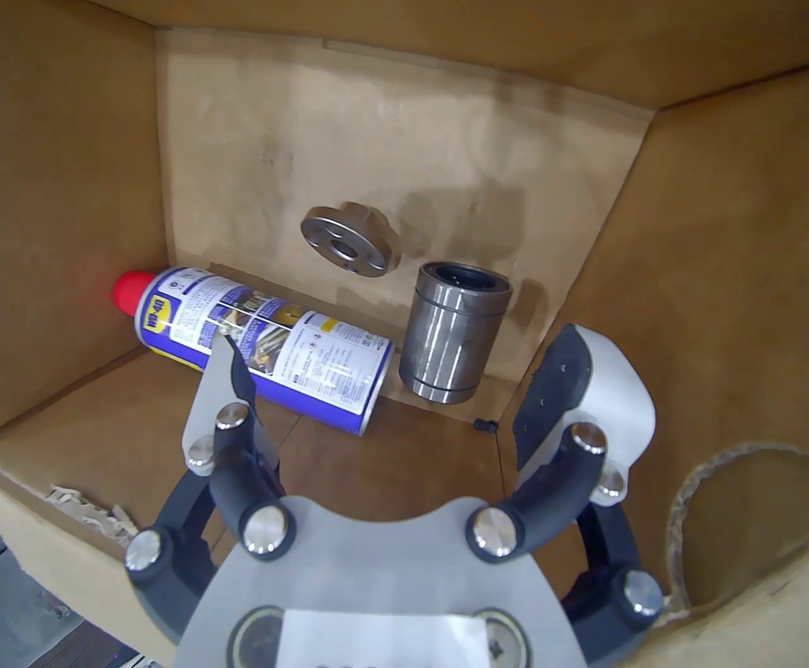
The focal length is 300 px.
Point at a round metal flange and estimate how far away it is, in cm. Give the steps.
Pixel: (349, 240)
Edges: (304, 218), (400, 254)
Size in the image = sqrt((400 - 304)^2 + (254 - 218)^2) = 103 px
True size: about 5.9 cm
Depth = focal length * true size / size in the image = 300 * 5.9 / 103 = 17.2 cm
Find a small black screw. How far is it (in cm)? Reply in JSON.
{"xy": [483, 426], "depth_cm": 23.5}
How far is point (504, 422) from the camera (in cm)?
22.7
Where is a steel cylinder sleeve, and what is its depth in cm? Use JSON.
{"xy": [451, 331], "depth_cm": 15.7}
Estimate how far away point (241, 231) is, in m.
0.211
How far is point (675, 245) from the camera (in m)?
0.106
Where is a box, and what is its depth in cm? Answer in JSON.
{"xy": [406, 145], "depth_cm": 16.8}
